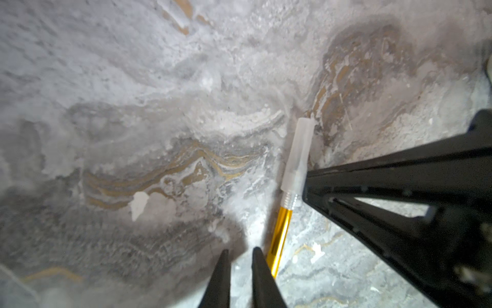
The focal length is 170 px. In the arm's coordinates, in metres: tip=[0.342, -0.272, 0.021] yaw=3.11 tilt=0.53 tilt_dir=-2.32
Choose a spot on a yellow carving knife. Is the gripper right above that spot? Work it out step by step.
Yellow carving knife: pixel (279, 240)
Spot straight below the gripper: (238, 250)
Error right in the image ~ 0.024 m
Error up in the image ~ 0.004 m
Image right, in the arm's axes = (cos(yaw), sin(yaw)) = (cos(3.11), sin(3.11)) = (-1.000, 0.032)
Image up, in the arm's axes = (-sin(yaw), cos(yaw)) = (-0.032, -1.000)
Move = error right * image right + error up * image up = 0.024 * (-1.000, 0.032) + 0.004 * (-0.032, -1.000) = (-0.024, -0.003) m
New position = tip + move = (0.342, -0.272) + (-0.024, -0.003) = (0.318, -0.275) m
Length of the move = sqrt((-0.024)**2 + (-0.003)**2) = 0.024 m
Lined up (within 0.02 m)? 0.024 >= 0.02, so no
